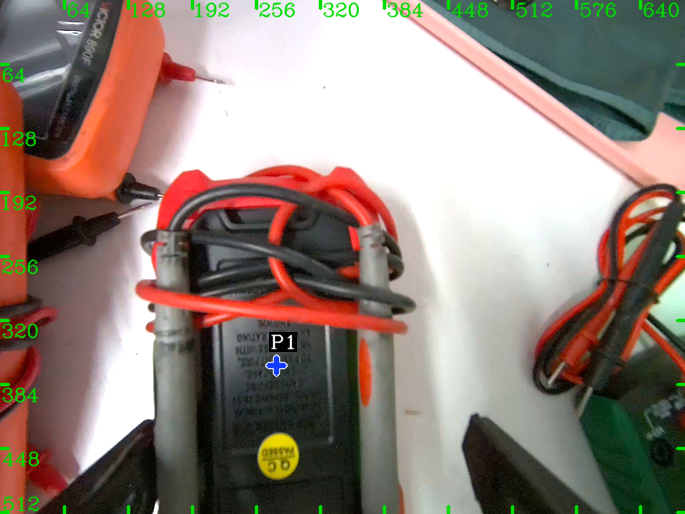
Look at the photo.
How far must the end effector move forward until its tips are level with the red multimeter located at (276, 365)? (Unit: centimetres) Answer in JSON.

{"result_cm": 0.7}

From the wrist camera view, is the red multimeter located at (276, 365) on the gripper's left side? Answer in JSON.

{"result": true}

